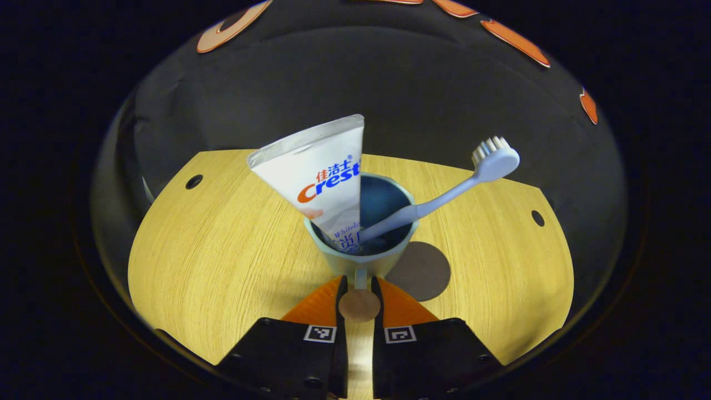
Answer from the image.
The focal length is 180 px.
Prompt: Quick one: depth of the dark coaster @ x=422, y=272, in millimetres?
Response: The camera is 204 mm from the dark coaster @ x=422, y=272.

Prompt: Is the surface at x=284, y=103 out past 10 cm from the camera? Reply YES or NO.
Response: YES

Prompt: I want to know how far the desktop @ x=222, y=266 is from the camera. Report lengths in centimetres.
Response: I'd estimate 18.4 cm.

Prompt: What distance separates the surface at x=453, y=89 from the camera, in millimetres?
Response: The surface at x=453, y=89 sits about 198 mm away.

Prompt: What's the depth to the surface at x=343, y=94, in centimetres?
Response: The camera is 25.0 cm from the surface at x=343, y=94.

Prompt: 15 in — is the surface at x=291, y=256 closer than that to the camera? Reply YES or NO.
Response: YES

